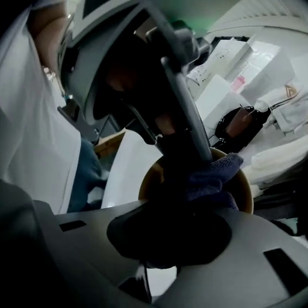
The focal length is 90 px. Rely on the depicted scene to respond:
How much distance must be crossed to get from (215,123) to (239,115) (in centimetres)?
34.1

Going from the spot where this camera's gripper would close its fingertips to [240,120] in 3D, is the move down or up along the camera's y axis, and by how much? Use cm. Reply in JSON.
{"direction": "up", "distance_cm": 33.8}

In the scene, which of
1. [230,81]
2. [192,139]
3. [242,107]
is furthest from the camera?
[230,81]

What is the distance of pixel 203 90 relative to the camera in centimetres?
101.5

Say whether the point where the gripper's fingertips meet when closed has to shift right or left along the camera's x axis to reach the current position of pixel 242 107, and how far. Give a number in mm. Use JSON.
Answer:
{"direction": "right", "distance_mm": 705}

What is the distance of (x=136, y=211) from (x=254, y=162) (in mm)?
640

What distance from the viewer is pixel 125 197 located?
0.288m

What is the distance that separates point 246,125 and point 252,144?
0.950 ft

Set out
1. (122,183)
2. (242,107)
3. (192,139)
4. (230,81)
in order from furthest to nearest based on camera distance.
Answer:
(230,81)
(242,107)
(122,183)
(192,139)

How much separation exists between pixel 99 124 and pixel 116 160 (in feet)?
0.947

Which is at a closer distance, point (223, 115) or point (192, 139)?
point (192, 139)

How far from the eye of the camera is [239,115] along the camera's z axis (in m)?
0.514

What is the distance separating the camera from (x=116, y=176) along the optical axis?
318mm

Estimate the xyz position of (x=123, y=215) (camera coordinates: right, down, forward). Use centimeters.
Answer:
(-2.6, 5.0, 6.7)

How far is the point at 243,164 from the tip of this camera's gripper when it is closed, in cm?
111.1

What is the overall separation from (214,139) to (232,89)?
1.864 feet

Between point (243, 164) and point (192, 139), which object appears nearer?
point (192, 139)

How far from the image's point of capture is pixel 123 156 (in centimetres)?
34.5

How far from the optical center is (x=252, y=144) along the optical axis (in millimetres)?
604

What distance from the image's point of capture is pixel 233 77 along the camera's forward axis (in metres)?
0.605

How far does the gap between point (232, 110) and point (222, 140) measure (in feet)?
1.075

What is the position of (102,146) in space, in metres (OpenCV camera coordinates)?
(-0.844, -0.109, 1.433)

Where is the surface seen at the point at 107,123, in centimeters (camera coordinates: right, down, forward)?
(-4.0, -2.6, 7.4)

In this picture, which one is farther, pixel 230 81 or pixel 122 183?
pixel 230 81

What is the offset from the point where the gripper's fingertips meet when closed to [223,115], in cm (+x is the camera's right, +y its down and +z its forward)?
(69.0, -46.5, 62.7)

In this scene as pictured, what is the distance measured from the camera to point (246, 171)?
40.4 centimetres

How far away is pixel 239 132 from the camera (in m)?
0.573
